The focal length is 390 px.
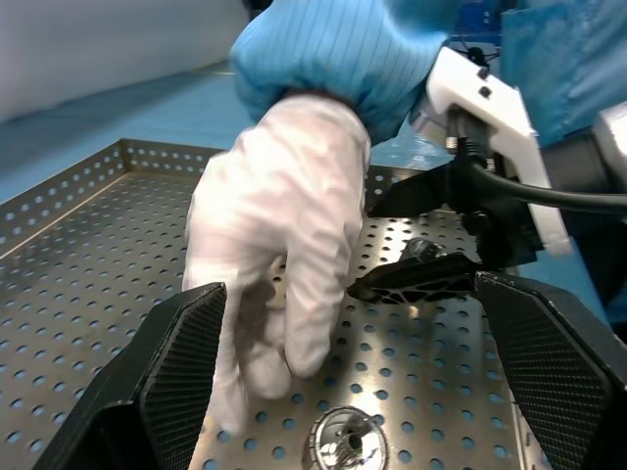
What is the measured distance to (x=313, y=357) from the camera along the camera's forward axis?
162 mm

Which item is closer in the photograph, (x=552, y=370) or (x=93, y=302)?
(x=552, y=370)

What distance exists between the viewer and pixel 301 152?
0.152 metres

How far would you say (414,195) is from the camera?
0.257 m

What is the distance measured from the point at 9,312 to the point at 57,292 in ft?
0.097

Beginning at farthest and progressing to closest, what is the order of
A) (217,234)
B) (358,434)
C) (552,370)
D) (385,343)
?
(385,343), (358,434), (217,234), (552,370)

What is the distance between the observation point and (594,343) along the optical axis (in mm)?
64

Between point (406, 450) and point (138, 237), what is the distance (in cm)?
25.6

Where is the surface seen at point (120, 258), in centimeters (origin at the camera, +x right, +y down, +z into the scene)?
(-14.9, 1.6, 29.5)

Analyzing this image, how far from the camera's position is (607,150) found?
0.544 ft

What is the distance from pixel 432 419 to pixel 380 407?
26 mm

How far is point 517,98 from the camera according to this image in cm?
17.2

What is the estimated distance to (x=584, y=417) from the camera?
63 mm

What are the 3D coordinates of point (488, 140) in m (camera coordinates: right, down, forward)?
(0.071, -0.040, 0.155)

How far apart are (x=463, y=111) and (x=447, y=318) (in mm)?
139

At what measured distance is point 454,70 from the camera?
0.164m

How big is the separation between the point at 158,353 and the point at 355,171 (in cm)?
11.9

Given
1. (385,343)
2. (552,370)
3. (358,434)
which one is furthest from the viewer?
(385,343)

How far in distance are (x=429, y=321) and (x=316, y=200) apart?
13.6cm

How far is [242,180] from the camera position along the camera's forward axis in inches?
5.84

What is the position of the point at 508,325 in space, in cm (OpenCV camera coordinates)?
(4.6, 2.0, 8.9)

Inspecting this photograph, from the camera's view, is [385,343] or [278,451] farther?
[385,343]

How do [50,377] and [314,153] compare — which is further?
[50,377]
